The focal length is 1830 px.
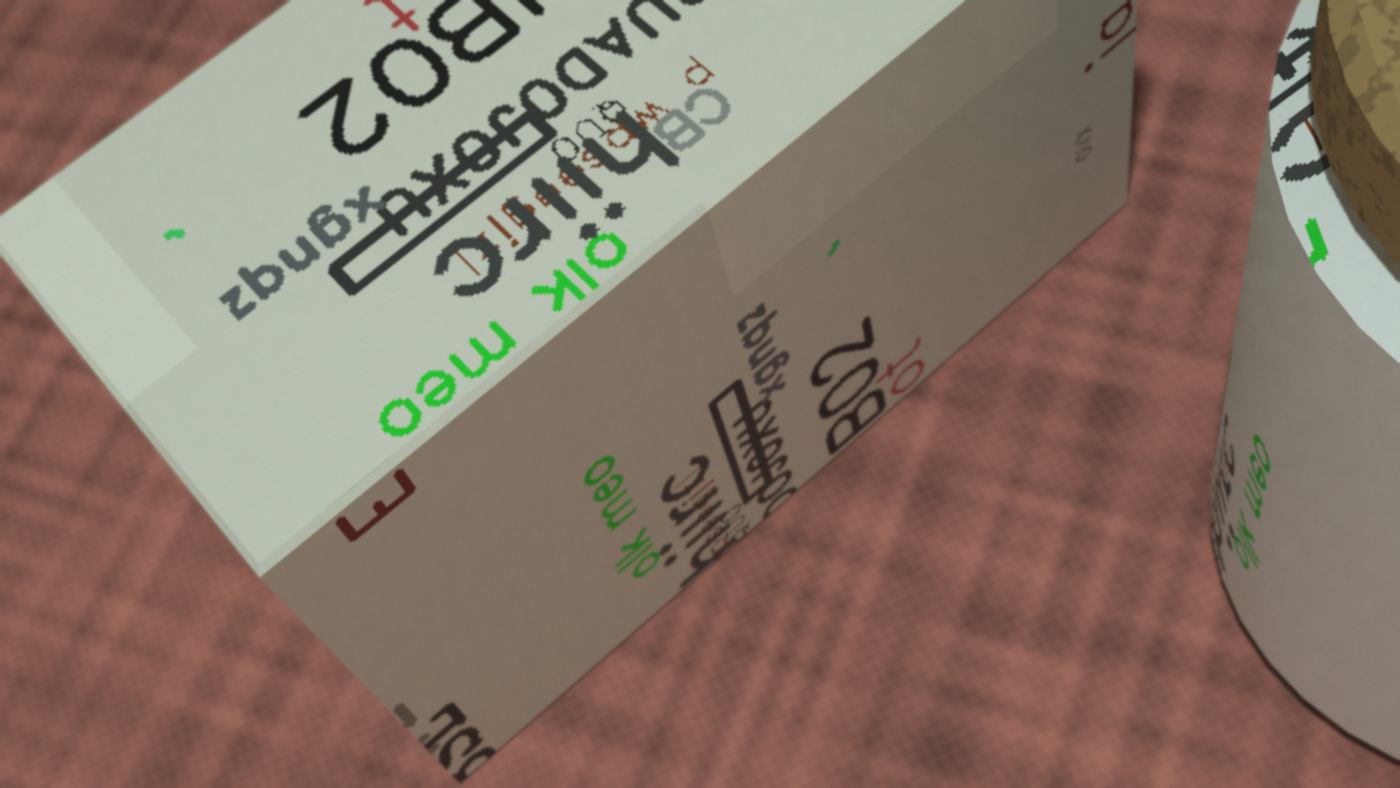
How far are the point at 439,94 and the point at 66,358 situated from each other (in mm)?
111

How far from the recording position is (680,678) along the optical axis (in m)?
0.244

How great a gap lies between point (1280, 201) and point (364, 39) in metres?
0.106

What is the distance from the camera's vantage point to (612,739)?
0.793ft

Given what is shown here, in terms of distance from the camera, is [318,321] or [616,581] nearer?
[318,321]

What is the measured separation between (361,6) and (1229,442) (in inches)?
4.44

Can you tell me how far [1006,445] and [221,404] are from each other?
0.363ft

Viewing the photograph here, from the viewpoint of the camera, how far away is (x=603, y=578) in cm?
23.1

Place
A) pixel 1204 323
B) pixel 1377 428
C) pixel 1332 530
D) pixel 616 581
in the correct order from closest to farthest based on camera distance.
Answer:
pixel 1377 428 → pixel 1332 530 → pixel 616 581 → pixel 1204 323

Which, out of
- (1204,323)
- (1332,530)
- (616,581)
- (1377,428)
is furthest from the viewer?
(1204,323)

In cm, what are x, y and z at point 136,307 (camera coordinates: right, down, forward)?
(-6.1, -0.9, 20.0)

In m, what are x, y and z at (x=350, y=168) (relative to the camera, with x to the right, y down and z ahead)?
(-0.039, -0.025, 0.204)

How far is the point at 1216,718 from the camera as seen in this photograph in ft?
0.752

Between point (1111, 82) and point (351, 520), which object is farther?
point (1111, 82)

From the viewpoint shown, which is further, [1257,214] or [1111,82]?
[1111,82]

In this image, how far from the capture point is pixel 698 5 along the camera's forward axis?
0.206m

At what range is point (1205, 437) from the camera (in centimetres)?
24.8

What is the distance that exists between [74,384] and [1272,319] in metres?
0.187

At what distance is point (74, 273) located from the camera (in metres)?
0.203

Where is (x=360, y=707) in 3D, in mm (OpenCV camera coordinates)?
(-46, 43, 250)

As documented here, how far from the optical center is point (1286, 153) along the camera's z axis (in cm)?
16.4

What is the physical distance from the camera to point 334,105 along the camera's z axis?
209 mm

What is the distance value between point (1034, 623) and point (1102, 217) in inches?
2.45
